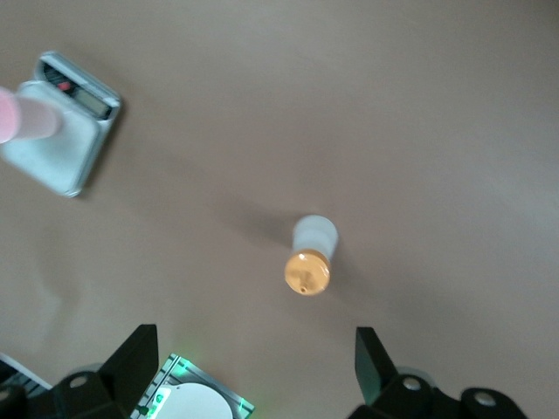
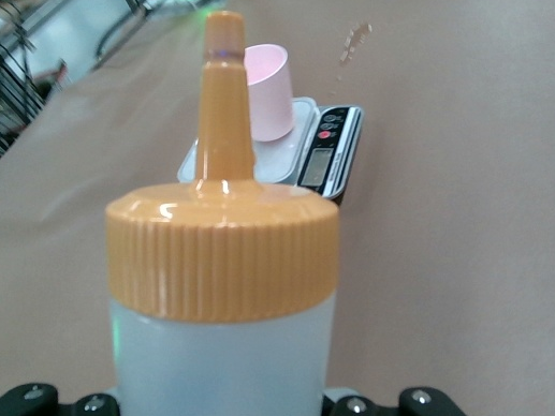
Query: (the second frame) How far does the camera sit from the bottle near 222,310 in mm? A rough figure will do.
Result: About 72 millimeters
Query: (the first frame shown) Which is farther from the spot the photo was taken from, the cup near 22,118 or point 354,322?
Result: Point 354,322
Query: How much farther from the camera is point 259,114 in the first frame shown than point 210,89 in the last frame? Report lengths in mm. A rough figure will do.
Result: 431 millimeters
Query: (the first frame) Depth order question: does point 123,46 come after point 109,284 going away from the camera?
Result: No
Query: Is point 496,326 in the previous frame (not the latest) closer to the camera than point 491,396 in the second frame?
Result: No
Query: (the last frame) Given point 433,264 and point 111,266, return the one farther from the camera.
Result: Point 433,264
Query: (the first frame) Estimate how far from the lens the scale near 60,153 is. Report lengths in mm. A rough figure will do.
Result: About 552 millimeters
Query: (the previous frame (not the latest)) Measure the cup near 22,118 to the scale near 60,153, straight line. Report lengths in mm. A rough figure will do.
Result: About 94 millimeters
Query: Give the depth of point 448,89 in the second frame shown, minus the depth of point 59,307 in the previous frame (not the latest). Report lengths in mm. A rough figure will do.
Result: -176 millimeters
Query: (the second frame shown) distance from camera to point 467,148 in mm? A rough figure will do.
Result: About 430 millimeters
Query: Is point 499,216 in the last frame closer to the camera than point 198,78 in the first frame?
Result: Yes
